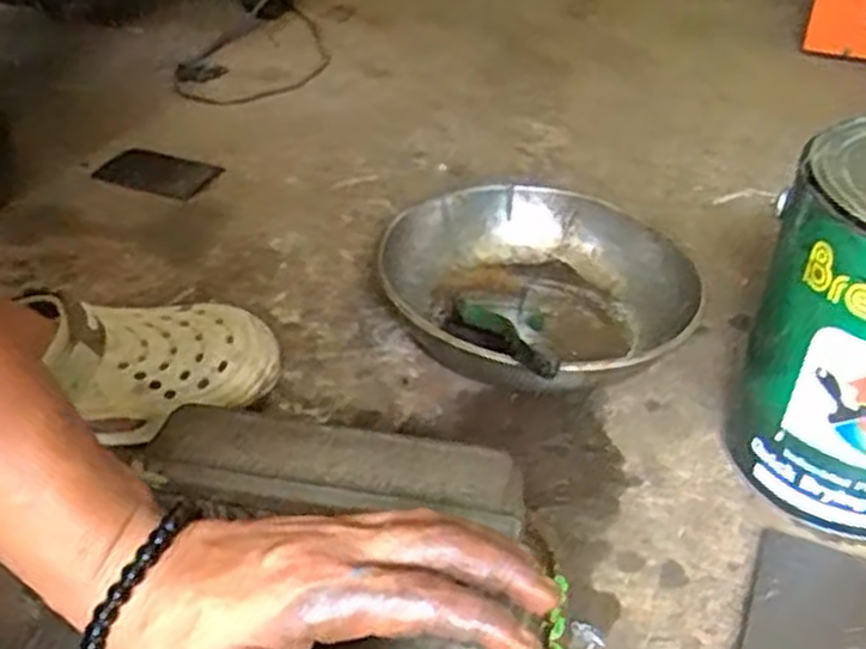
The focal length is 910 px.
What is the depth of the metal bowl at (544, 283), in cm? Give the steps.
Opposite edges: (375, 254), (699, 323)
True size ≈ 25.7 cm
Size in pixels = √((699 - 375)² + (323 - 254)²) = 331 px
Distance from the camera = focal length · true size / size in pixels = 910 · 25.7 / 331 = 70.7 cm
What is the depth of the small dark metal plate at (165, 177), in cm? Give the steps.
Opposite edges: (91, 175), (224, 170)
True size ≈ 13.9 cm
Size in pixels = √((224 - 91)² + (175 - 170)²) = 133 px
Distance from the camera = focal length · true size / size in pixels = 910 · 13.9 / 133 = 95.1 cm
